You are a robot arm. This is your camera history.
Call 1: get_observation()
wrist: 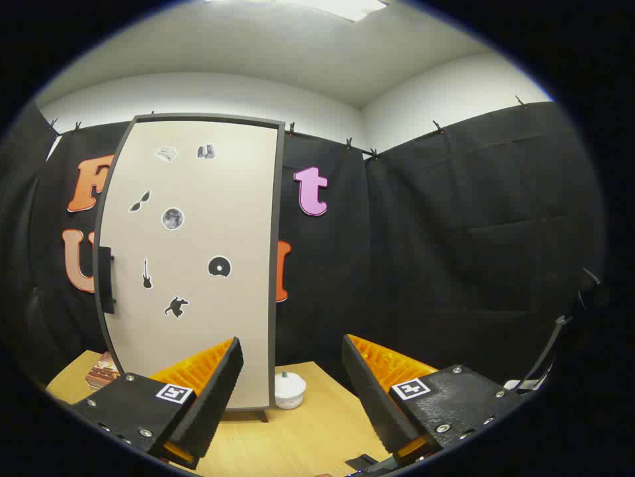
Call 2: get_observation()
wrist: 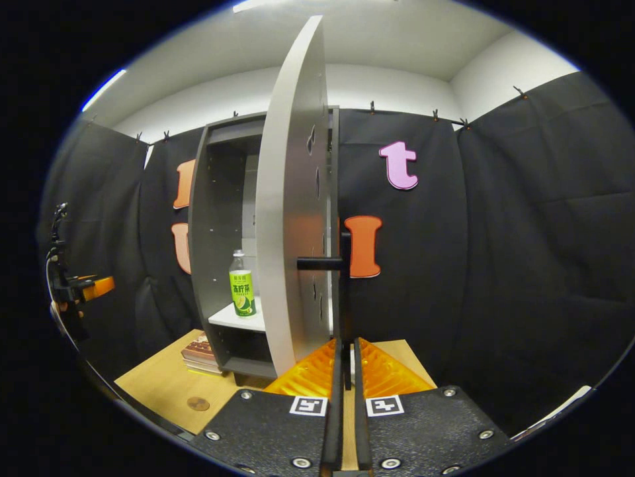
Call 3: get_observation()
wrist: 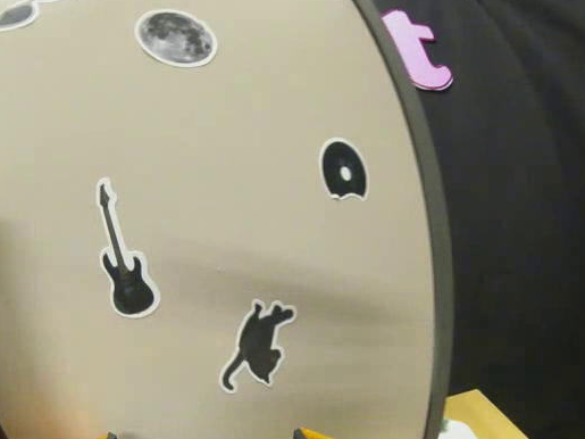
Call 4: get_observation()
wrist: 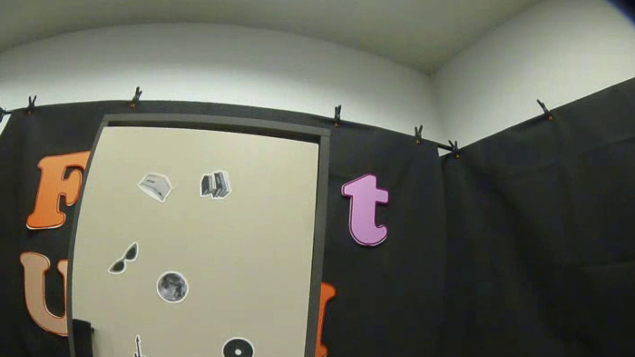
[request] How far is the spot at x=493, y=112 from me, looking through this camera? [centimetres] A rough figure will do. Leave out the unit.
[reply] 135
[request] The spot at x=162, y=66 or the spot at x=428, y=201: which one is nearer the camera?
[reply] spot at x=428, y=201
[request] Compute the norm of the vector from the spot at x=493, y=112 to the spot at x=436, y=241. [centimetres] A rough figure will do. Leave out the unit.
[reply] 88
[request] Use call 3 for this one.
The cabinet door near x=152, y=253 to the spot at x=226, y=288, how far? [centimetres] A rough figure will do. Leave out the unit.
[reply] 4
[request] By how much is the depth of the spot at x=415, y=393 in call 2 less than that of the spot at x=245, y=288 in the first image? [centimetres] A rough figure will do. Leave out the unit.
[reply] 34
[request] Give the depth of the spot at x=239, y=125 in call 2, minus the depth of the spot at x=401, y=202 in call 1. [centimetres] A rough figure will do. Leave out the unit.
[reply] -59
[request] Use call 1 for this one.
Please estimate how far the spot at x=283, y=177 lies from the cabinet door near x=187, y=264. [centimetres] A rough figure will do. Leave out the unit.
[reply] 80
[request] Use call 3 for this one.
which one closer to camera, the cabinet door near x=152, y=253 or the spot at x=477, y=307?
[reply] cabinet door near x=152, y=253
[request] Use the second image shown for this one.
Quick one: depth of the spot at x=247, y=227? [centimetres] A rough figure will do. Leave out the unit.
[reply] 77
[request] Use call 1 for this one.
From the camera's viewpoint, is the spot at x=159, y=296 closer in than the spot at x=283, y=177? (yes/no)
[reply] yes
